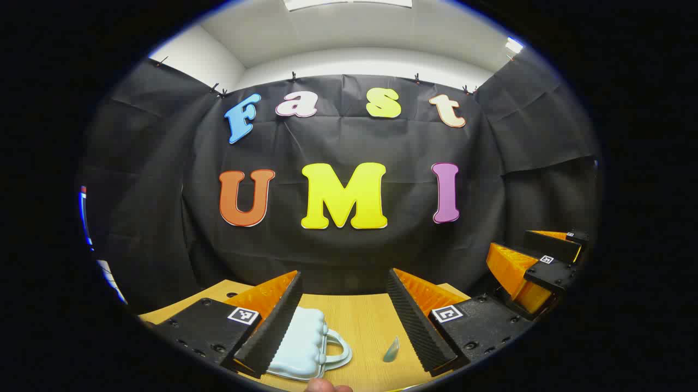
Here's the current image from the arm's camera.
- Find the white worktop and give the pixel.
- I can't find the white worktop in this picture.
